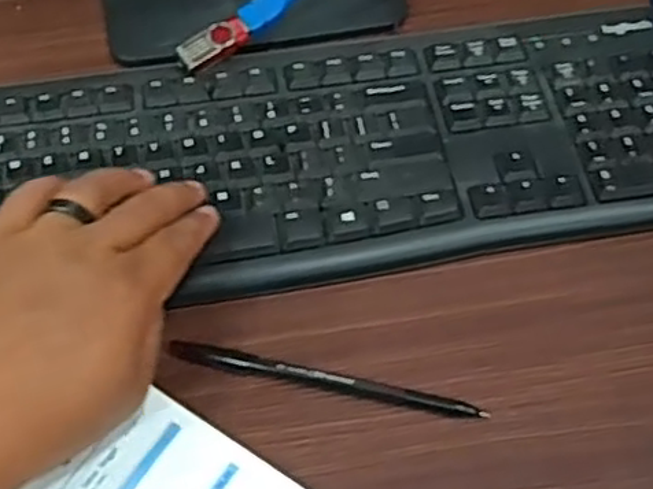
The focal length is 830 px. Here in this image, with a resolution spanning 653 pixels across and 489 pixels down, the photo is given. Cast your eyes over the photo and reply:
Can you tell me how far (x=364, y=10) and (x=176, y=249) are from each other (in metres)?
0.238

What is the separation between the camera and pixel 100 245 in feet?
1.092

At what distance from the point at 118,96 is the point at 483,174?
0.209 metres

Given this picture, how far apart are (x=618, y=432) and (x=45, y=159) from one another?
319 millimetres

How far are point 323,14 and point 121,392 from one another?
0.297 meters

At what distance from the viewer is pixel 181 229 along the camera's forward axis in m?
0.370

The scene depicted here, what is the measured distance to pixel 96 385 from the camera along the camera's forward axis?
312 mm

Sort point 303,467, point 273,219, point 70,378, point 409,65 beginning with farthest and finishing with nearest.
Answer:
point 409,65
point 273,219
point 303,467
point 70,378

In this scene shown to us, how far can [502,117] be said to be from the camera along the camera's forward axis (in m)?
0.463

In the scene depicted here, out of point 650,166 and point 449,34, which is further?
point 449,34

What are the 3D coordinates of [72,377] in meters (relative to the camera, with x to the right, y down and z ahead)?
(-0.096, 0.050, 0.306)

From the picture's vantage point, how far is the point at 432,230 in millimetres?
427

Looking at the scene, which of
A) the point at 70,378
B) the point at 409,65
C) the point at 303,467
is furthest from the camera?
the point at 409,65

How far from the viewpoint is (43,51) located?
0.513 meters

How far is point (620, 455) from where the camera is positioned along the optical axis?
37.9cm

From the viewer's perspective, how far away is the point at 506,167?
1.461 ft

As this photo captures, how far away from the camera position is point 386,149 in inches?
17.72

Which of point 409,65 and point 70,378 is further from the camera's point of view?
point 409,65

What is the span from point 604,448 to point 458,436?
65mm

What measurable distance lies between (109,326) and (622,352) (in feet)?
0.780

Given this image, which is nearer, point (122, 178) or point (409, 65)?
point (122, 178)

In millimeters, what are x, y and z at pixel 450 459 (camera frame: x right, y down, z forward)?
(56, 98, 380)

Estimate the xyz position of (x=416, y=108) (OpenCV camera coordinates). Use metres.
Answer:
(0.050, -0.075, 0.463)
